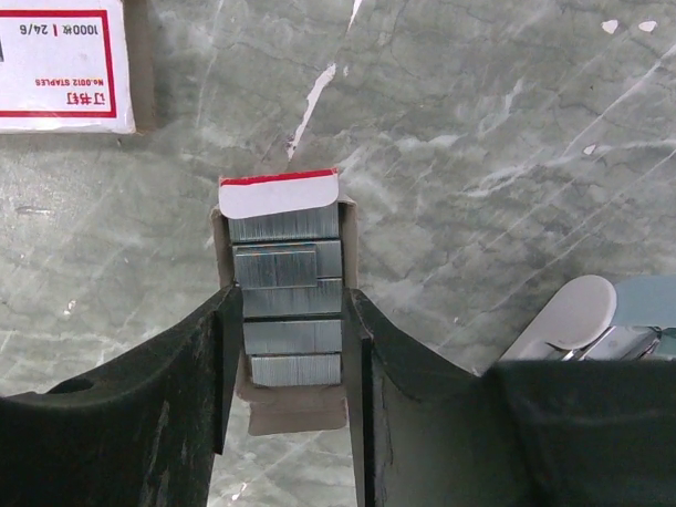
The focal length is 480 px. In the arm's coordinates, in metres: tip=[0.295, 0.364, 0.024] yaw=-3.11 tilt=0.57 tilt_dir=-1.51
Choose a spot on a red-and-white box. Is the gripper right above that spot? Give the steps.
Red-and-white box: pixel (41, 85)
Going straight down, the gripper lands at: (292, 291)
Gap right in the image ≈ -0.066 m
Gap up in the image ≈ 0.064 m
Image right, in the arm's axes = (cos(yaw), sin(yaw)) = (cos(-3.11), sin(-3.11)) = (-1.000, -0.032)
Image up, in the arm's axes = (-sin(yaw), cos(yaw)) = (0.032, -1.000)
Move = gap right · image right + gap up · image up = -0.066 · (-1.000, -0.032) + 0.064 · (0.032, -1.000) = (0.068, -0.062) m
New position = tip + move = (0.295, 0.364) + (0.068, -0.062) = (0.363, 0.302) m
Distance to move = √(0.068² + (-0.062)²) = 0.092 m
Lined up (within 0.02 m)? 0.092 ≥ 0.02, so no
